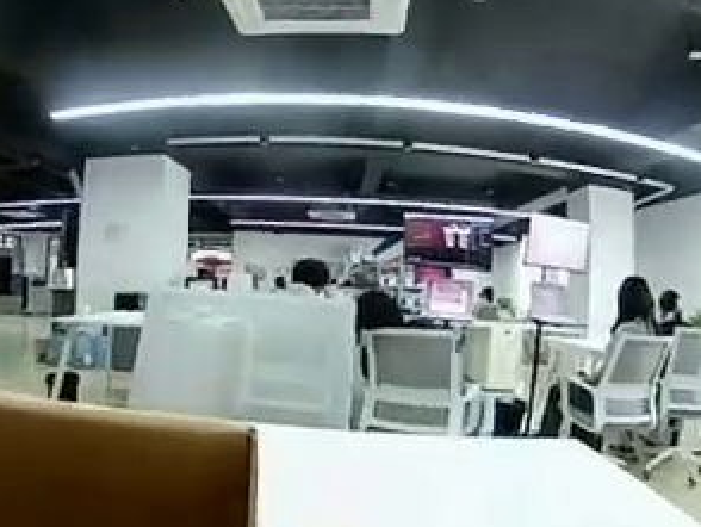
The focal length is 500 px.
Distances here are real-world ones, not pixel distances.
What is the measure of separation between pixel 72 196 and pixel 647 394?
17.329 ft

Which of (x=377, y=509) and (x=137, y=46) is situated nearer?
(x=377, y=509)

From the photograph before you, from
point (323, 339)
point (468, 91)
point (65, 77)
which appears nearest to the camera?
point (323, 339)

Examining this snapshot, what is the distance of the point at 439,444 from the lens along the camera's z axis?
0.856 metres

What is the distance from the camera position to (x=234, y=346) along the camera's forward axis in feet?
3.270

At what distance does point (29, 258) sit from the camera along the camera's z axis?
14.734 feet

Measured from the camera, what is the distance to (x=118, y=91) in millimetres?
3509

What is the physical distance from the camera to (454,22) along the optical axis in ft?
9.111

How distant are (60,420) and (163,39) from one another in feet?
10.851

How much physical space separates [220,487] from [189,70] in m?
3.675

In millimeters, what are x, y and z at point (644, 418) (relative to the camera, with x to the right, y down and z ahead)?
(1838, 831, 2559)

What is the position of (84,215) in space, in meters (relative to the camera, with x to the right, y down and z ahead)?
(-2.706, -0.555, 4.666)

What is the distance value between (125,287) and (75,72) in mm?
2361

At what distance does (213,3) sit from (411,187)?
3.342 meters

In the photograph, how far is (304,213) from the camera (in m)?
5.181

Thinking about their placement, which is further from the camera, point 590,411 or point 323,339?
point 590,411

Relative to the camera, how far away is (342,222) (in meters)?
5.217

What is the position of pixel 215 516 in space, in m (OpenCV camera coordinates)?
(-0.032, 0.064, 0.112)

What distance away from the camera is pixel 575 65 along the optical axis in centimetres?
310.2

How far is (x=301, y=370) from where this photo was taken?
0.978 metres

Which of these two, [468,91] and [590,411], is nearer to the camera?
[590,411]

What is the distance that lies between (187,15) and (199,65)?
0.645 m

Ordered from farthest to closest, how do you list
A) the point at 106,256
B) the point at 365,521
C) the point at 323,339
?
the point at 106,256 → the point at 323,339 → the point at 365,521
